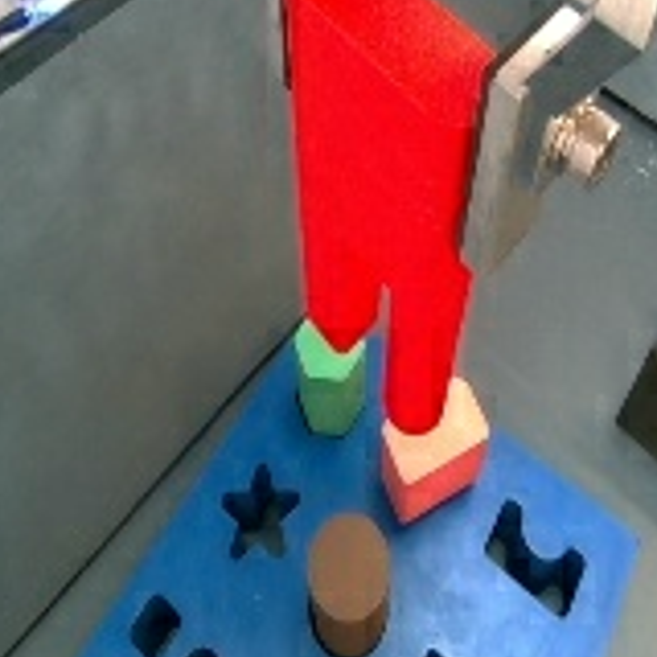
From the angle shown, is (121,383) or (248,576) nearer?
(248,576)

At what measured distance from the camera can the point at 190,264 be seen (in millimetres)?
445

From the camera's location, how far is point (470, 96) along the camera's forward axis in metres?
0.122

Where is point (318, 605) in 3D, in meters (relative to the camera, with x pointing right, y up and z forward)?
(-0.005, -0.099, 0.315)

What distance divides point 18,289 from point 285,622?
0.215 meters

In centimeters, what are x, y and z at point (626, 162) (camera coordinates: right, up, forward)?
(26.6, 11.1, 55.6)

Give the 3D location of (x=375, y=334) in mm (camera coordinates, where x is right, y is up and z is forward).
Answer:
(33, -3, 449)

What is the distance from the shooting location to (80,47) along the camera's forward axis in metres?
0.400

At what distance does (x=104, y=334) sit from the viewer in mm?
418

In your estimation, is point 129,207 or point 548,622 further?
point 129,207

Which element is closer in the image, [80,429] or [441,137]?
[441,137]

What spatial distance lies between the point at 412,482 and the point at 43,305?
237 mm

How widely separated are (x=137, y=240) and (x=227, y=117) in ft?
0.301

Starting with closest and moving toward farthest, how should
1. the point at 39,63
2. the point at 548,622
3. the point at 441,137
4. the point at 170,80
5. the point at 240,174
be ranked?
the point at 441,137, the point at 548,622, the point at 39,63, the point at 170,80, the point at 240,174

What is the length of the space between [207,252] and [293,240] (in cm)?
6.9

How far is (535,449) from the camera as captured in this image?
446 mm

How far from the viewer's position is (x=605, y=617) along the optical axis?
349 mm

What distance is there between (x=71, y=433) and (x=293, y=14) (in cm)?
32.6

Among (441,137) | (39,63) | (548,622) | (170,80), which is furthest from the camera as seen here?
(170,80)

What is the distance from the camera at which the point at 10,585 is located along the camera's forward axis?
1.308 ft

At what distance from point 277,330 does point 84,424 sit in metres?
0.141

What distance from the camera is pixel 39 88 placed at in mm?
390

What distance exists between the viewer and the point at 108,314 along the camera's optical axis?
0.419m
